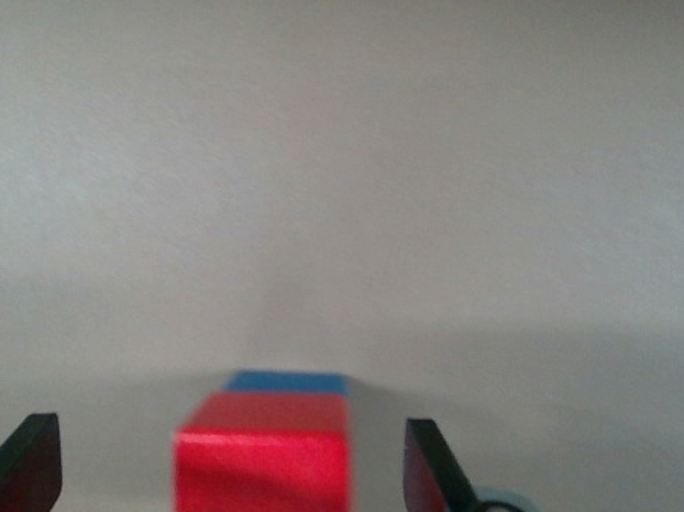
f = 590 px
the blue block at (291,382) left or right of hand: Right.
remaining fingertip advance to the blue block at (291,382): 7.9 centimetres.
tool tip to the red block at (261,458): 1.1 centimetres.
